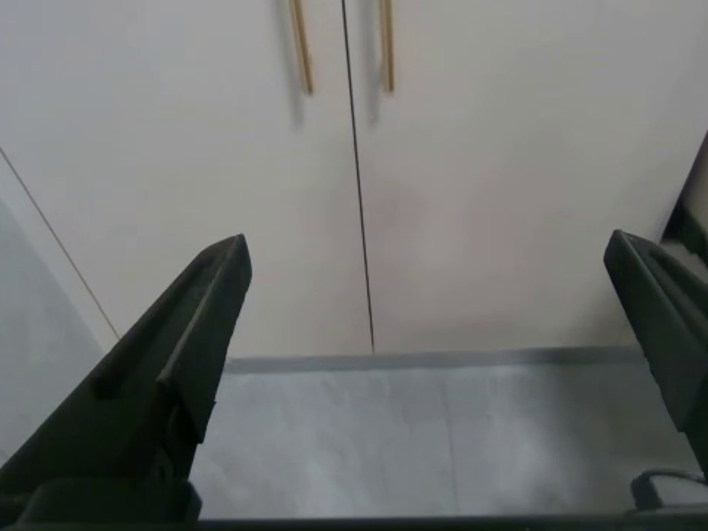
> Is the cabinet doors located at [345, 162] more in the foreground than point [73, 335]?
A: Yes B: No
A: Yes
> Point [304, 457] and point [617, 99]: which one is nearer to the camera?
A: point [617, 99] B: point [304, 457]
A: point [617, 99]
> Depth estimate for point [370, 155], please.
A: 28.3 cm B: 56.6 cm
B: 56.6 cm
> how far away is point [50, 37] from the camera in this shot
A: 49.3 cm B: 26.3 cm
A: 49.3 cm
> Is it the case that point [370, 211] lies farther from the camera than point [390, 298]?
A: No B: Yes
A: No
